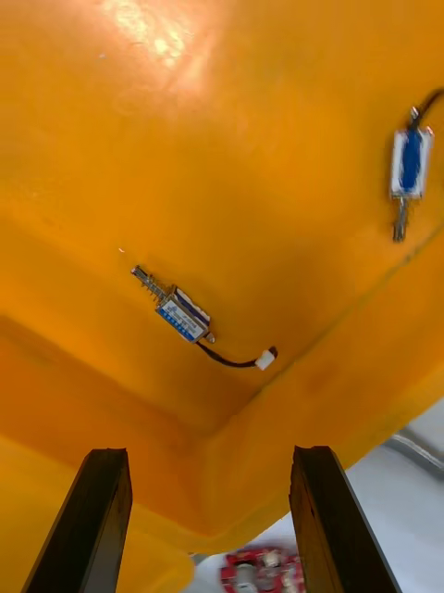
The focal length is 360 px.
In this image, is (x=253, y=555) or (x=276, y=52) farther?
(x=253, y=555)

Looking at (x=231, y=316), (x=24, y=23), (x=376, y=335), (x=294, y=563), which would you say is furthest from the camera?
(x=294, y=563)

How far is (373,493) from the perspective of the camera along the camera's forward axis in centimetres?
27.6

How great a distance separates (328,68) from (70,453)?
220mm

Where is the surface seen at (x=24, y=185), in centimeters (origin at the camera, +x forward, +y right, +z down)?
(18.1, -9.5, -5.1)

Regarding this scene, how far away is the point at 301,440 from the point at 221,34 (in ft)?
0.643

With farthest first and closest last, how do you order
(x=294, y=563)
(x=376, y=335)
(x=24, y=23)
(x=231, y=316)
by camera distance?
(x=294, y=563) → (x=231, y=316) → (x=376, y=335) → (x=24, y=23)

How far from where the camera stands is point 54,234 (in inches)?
7.53

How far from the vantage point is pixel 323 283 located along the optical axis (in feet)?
0.675

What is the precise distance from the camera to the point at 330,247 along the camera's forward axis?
19.8 cm

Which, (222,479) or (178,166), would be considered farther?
(222,479)

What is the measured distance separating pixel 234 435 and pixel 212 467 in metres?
0.024

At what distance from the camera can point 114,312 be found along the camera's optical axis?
0.691 ft

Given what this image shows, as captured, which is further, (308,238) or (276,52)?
(308,238)

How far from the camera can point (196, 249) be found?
0.196 meters

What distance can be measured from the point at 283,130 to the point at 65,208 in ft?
0.379

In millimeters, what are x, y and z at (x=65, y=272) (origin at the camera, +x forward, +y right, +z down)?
(200, -82, -8)

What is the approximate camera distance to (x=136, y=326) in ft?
0.704

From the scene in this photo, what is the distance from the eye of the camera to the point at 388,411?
16.0 centimetres

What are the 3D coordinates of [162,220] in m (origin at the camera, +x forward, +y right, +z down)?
(0.190, -0.026, -0.035)

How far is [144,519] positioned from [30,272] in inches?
5.70

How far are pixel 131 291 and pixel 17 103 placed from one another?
10.6 cm

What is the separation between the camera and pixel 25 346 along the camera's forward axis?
0.207 metres
